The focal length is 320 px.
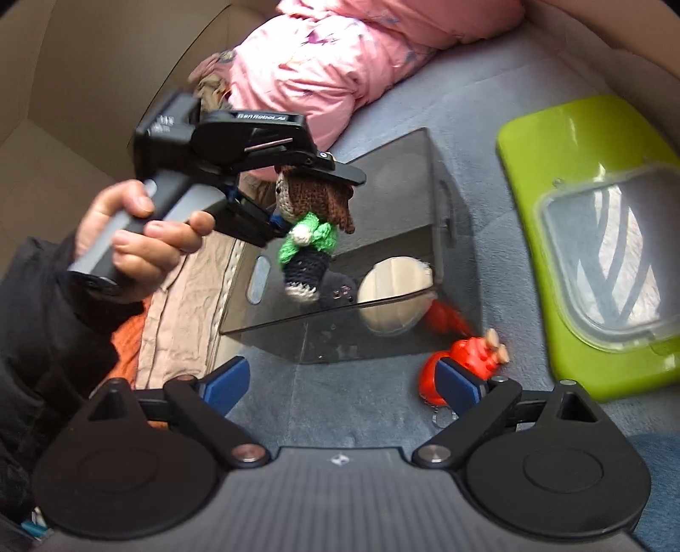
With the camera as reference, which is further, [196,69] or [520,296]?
[196,69]

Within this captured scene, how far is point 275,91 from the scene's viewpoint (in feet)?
1.947

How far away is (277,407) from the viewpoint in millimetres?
460

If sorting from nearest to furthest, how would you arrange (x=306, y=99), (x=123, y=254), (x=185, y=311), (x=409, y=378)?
(x=123, y=254) → (x=409, y=378) → (x=306, y=99) → (x=185, y=311)

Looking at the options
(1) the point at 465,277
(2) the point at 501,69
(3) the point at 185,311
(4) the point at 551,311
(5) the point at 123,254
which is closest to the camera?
(5) the point at 123,254

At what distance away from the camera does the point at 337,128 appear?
691 millimetres

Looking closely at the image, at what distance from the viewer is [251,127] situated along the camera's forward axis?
0.199m

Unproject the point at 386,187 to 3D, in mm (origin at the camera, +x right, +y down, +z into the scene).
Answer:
(54, -137, 401)

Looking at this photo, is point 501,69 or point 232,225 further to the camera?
point 501,69

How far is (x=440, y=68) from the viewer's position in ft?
1.912

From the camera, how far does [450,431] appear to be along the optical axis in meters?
0.067

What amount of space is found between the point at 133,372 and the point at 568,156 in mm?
951

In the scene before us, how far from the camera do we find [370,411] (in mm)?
362

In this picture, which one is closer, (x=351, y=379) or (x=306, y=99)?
(x=351, y=379)

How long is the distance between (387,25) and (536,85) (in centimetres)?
38.1

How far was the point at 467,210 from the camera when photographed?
0.365 metres

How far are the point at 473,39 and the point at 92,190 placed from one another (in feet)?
11.443

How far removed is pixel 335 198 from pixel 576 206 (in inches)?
9.63

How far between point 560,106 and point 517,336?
32.7 cm

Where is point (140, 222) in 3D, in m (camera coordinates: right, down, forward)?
(-0.141, -0.048, 0.183)

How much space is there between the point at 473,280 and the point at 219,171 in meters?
0.254

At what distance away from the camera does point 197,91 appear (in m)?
1.425

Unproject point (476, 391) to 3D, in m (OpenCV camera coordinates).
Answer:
(0.046, 0.035, 0.101)
